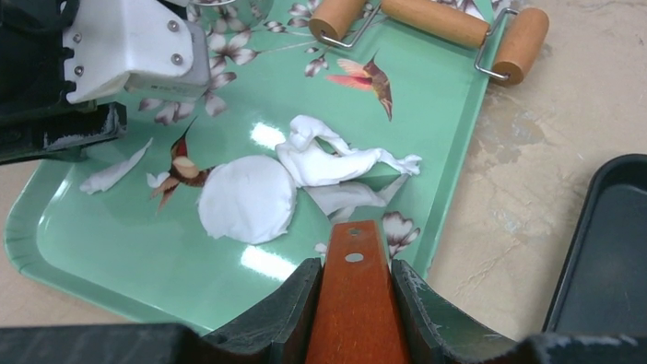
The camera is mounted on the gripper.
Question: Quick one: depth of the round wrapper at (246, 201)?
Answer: 12.0 inches

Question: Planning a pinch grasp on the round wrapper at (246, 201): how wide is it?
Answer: 2.9 inches

